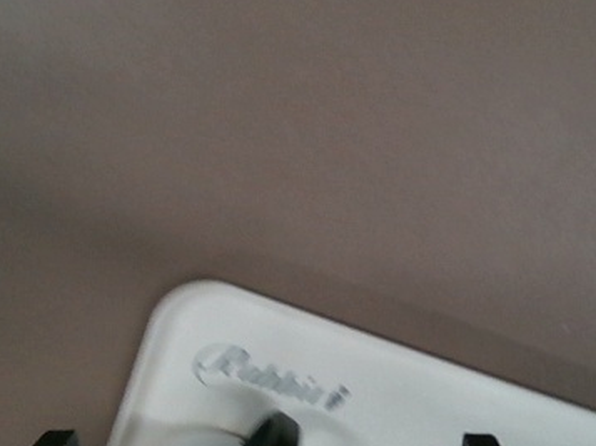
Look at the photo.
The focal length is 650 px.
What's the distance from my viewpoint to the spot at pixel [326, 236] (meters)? 0.361 m
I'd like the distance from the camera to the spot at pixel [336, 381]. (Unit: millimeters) 369 mm
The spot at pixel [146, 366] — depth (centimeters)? 36.4 cm
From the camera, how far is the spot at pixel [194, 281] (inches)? 14.3 in
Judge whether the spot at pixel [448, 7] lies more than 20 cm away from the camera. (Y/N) Y
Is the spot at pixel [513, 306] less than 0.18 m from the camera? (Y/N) N
